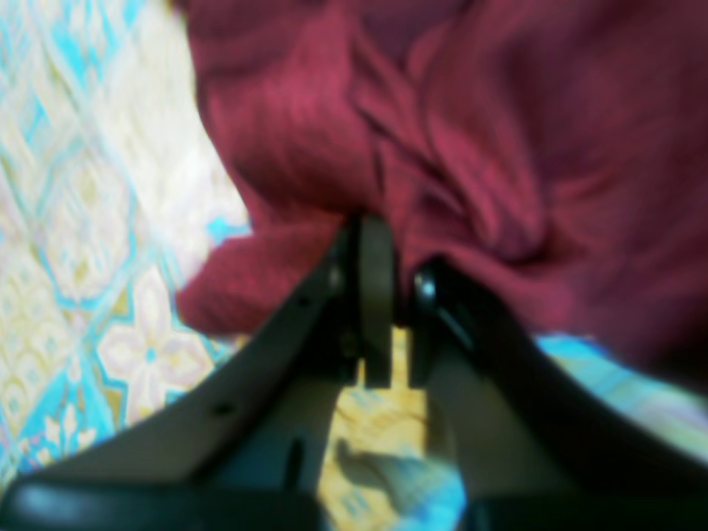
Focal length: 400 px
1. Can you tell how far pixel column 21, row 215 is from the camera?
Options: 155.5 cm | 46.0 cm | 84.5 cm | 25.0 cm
25.0 cm
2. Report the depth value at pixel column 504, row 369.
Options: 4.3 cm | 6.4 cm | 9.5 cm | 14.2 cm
6.4 cm
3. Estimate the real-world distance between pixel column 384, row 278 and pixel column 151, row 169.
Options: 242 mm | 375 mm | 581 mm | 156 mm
156 mm
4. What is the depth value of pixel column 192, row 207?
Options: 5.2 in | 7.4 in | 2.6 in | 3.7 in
7.4 in
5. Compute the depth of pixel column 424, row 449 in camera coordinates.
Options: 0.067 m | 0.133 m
0.133 m
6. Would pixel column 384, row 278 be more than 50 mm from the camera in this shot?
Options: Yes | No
Yes
